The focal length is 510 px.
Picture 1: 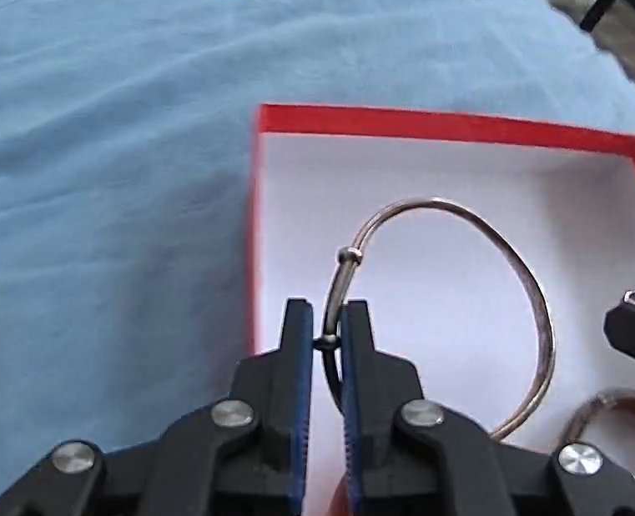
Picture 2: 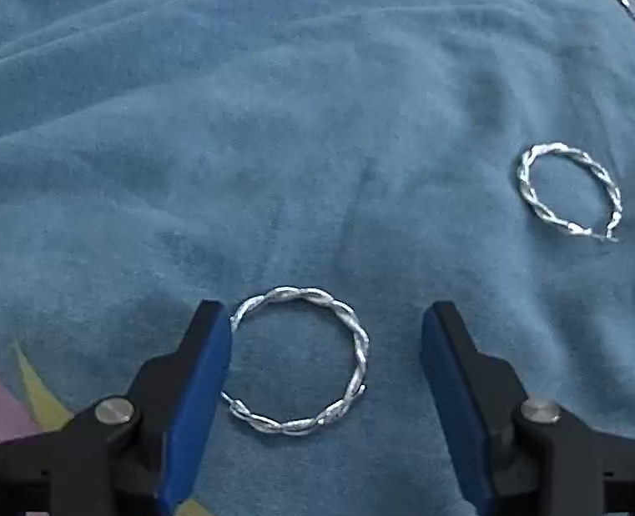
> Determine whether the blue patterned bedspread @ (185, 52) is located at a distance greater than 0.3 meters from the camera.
no
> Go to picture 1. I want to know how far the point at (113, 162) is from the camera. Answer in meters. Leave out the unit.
0.218
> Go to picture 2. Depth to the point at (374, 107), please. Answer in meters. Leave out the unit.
0.160
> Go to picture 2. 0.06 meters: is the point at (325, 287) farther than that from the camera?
yes
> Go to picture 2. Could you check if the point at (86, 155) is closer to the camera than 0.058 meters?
no
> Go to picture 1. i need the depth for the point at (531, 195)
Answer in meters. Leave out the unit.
0.244
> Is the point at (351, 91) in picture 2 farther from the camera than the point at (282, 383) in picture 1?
yes
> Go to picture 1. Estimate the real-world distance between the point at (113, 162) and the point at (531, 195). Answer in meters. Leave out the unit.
0.204
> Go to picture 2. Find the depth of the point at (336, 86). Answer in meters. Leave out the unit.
0.164
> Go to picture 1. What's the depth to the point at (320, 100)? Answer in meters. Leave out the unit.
0.260
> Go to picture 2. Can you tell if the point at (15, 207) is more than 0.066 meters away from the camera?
yes
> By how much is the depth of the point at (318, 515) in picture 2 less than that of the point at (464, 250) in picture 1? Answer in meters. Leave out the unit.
0.116
